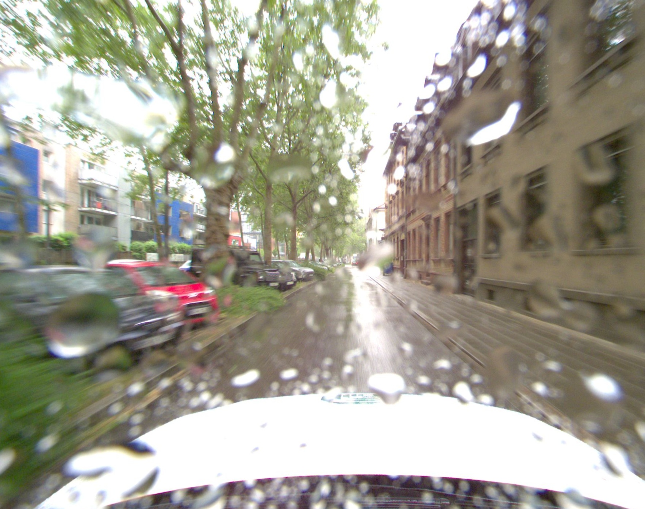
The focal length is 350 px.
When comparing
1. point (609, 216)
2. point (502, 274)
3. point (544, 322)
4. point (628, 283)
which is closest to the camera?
point (628, 283)

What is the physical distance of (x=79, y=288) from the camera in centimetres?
656

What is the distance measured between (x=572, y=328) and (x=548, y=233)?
6.87ft

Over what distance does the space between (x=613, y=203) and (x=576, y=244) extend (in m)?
0.92

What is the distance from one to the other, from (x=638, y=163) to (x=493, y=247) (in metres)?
6.15

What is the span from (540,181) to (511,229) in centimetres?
161

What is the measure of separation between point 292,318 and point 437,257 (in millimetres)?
10935

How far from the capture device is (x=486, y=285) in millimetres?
11052

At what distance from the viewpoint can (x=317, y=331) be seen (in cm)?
793

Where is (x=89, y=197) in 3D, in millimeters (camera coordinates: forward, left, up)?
(39631, 24619, 5967)

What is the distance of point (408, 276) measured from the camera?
26.4 m

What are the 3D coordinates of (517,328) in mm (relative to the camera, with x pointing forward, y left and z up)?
(7279, -4195, -1566)

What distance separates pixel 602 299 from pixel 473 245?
7439 mm

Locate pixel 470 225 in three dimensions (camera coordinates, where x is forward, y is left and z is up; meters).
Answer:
(13.93, -6.03, 1.14)

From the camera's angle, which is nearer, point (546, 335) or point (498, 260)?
point (546, 335)

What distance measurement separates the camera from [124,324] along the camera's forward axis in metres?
5.05

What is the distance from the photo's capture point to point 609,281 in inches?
225

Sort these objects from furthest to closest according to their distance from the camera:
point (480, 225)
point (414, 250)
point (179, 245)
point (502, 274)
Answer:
point (179, 245) → point (414, 250) → point (480, 225) → point (502, 274)

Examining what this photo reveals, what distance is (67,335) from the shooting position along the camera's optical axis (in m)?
4.83

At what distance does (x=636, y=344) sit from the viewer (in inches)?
201

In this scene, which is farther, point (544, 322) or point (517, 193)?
point (517, 193)

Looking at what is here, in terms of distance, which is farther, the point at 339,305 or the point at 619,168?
the point at 339,305

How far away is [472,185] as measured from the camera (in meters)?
12.5
